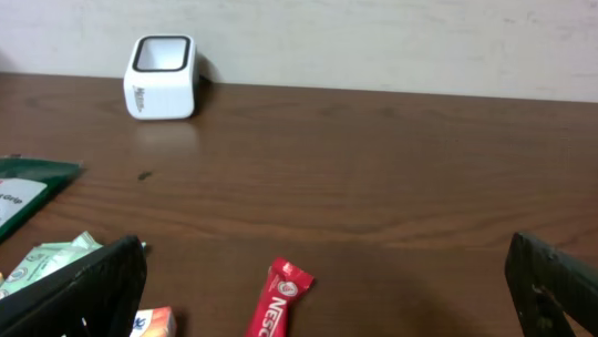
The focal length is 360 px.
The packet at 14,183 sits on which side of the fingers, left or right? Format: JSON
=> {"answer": "left"}
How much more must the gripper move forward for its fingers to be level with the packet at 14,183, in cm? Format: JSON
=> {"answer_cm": 22.3}
